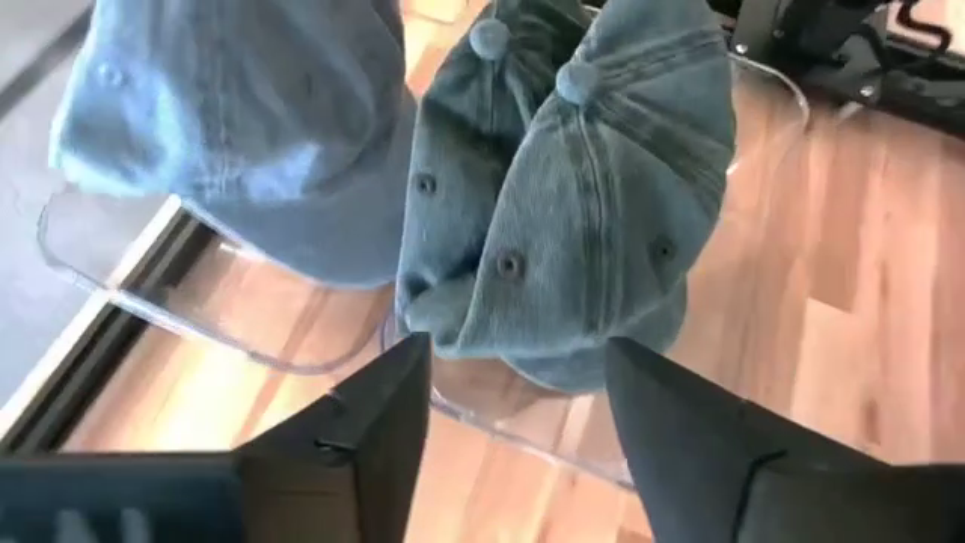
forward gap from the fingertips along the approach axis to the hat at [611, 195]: 0.054 metres
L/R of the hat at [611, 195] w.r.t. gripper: Right
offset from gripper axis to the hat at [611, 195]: Right: 0.028 metres; up: 0.027 metres
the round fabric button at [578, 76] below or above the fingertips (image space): Above
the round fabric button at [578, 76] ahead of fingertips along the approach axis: 0.065 metres
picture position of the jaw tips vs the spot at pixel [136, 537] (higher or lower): Higher
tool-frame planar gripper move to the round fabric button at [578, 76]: Right: 0.018 metres; up: 0.062 metres
